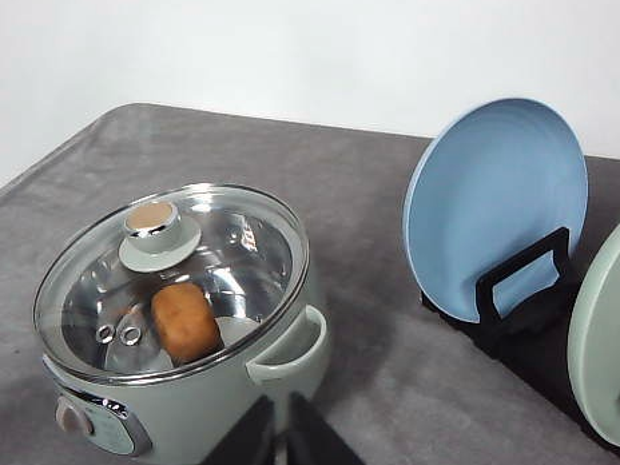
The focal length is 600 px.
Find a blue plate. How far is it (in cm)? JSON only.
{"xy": [500, 181], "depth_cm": 55.3}
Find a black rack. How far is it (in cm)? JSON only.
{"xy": [527, 341], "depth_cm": 54.6}
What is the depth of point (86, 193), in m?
0.917
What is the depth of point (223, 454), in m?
0.096
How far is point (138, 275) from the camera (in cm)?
59.3
